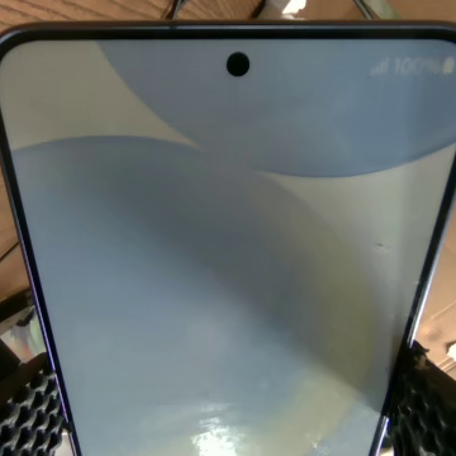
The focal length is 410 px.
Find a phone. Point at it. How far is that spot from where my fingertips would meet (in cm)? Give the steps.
Where the fingertips would meet: at (205, 374), depth ≈ 9.5 cm
Phone: at (232, 153), depth ≈ 6.7 cm
Ahead = object depth - fingertip depth = 6.7 - 9.5 = -2.8 cm
Right of the fingertips ≈ 0.5 cm
Down from the fingertips ≈ -4.6 cm
Distance = sqrt(ahead^2 + right^2 + down^2) = sqrt((-2.8)^2 + 0.5^2 + (-4.6)^2) = 5.4 cm
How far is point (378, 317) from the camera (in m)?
0.080
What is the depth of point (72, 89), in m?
0.063
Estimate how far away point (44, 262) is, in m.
0.076
